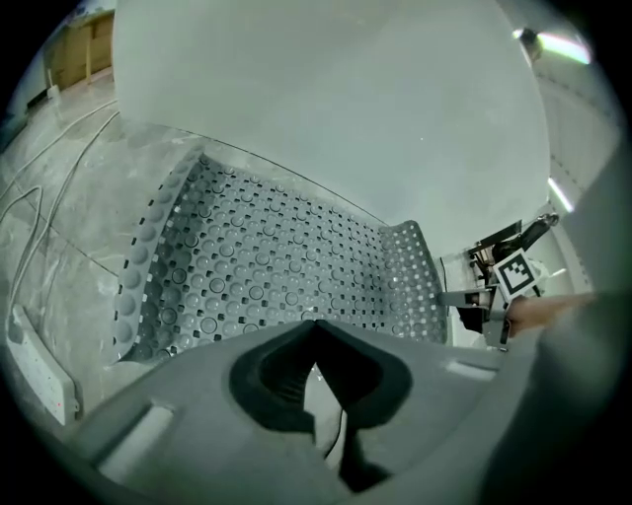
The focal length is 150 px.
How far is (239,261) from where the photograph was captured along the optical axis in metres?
0.233

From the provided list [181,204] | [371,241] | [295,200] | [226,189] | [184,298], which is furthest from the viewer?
[371,241]

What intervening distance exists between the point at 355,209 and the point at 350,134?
0.220m

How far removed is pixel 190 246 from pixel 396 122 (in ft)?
1.556

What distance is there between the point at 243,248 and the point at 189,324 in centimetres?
14.9

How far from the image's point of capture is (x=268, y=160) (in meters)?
0.363

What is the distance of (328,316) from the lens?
0.885 ft

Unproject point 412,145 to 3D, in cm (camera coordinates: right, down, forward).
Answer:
(23.6, -25.8, 27.9)

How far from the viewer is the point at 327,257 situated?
1.050ft

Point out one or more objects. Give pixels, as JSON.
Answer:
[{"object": "white bathtub", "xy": [327, 98]}]

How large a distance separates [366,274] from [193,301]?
0.355 m

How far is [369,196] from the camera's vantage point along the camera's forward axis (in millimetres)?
439

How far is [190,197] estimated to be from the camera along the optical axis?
0.730 ft

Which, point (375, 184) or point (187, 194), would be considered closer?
point (187, 194)

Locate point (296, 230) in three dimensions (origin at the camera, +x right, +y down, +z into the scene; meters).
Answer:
(-0.039, -0.045, 0.311)

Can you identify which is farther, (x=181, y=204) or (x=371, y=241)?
(x=371, y=241)

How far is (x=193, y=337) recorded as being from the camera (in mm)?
159

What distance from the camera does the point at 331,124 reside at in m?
0.275
